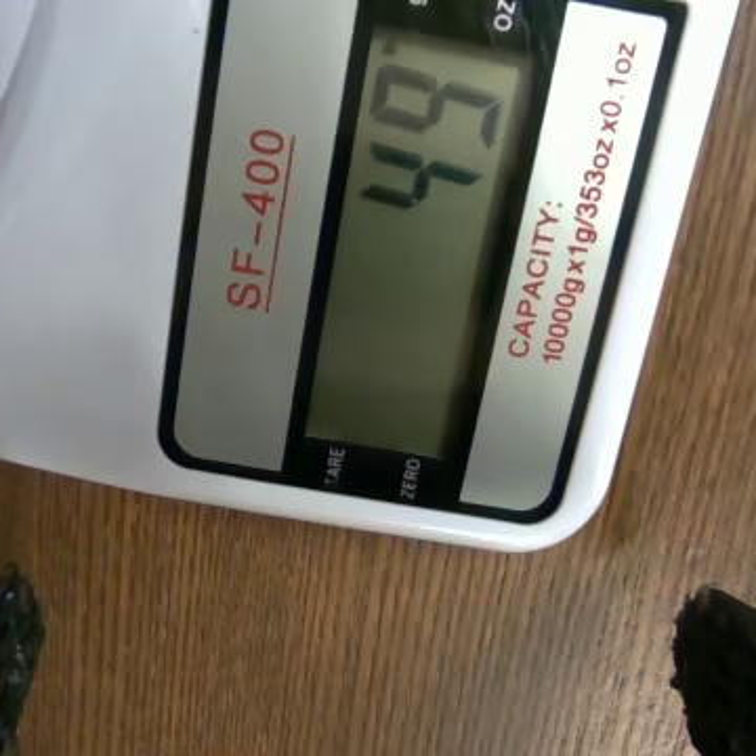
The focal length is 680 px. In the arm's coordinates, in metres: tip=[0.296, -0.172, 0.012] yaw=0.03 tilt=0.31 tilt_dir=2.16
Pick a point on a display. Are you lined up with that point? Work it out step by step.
Display: pixel (446, 87)
Spot straight below the gripper: (386, 554)
Offset right in the image ≈ 0.009 m
Offset up in the image ≈ 0.070 m
Image right, in the arm's axes = (cos(yaw), sin(yaw)) = (cos(0.03), sin(0.03)) = (1.000, 0.030)
Image up, in the arm's axes = (-sin(yaw), cos(yaw)) = (-0.030, 1.000)
Move = offset right × image right + offset up × image up = 0.009 × (1.000, 0.030) + 0.070 × (-0.030, 1.000) = (0.007, 0.070) m
Target = tip + move = (0.296, -0.172) + (0.007, 0.070) = (0.303, -0.102) m
Distance to move = √(0.007² + 0.070²) = 0.070 m
Lined up (within 0.02 m)? 0.070 ≥ 0.02, so no
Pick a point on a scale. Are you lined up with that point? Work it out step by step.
Scale: pixel (330, 343)
Spot straight below the gripper: (386, 554)
Offset right in the image ≈ -0.005 m
Offset up in the image ≈ 0.038 m
Image right, in the arm's axes = (cos(yaw), sin(yaw)) = (cos(0.03), sin(0.03)) = (1.000, 0.030)
Image up, in the arm's axes = (-sin(yaw), cos(yaw)) = (-0.030, 1.000)
Move = offset right × image right + offset up × image up = -0.005 × (1.000, 0.030) + 0.038 × (-0.030, 1.000) = (-0.006, 0.038) m
Target = tip + move = (0.296, -0.172) + (-0.006, 0.038) = (0.290, -0.134) m
Distance to move = √((-0.006)² + 0.038²) = 0.038 m
Lined up (within 0.02 m)? 0.038 ≥ 0.02, so no
